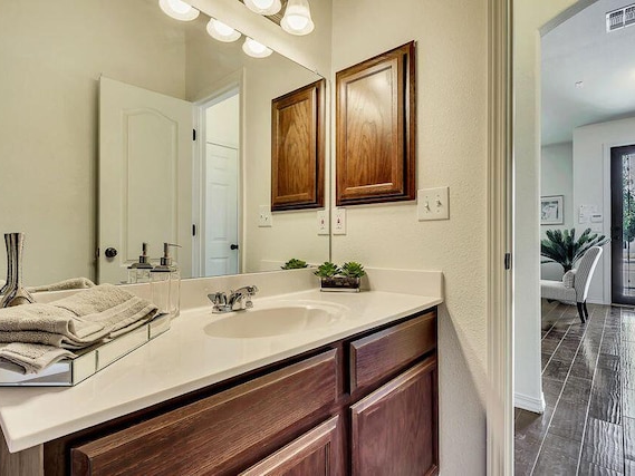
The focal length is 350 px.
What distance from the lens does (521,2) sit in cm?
197

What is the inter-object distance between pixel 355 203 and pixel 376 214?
0.12 metres

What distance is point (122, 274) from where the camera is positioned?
3.36 ft

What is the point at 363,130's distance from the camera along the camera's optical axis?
1524mm

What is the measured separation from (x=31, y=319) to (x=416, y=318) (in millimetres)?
1014

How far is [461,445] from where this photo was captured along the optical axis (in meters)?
1.26

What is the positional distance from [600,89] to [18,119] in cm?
510

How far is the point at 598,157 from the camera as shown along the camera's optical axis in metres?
4.79

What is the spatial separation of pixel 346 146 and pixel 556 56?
9.53ft

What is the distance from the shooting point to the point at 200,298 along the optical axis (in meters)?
1.19

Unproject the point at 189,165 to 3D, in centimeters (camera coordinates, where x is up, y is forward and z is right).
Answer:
(25, 122, -44)

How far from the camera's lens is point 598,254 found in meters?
3.73

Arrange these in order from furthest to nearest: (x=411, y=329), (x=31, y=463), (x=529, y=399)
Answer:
1. (x=529, y=399)
2. (x=411, y=329)
3. (x=31, y=463)

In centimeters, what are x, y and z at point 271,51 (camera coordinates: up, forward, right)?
(79, 148, -19)

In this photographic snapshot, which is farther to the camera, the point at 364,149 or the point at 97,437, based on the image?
the point at 364,149

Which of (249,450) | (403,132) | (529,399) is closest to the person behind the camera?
(249,450)

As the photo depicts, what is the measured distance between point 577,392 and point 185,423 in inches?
99.0

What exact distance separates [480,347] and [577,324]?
3.40 m

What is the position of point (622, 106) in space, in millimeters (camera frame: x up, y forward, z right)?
(1659, 4292, 3843)

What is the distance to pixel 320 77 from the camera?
5.47ft

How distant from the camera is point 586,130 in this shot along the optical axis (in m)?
4.90

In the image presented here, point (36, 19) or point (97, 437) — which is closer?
point (97, 437)

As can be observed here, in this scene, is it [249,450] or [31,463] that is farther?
[249,450]
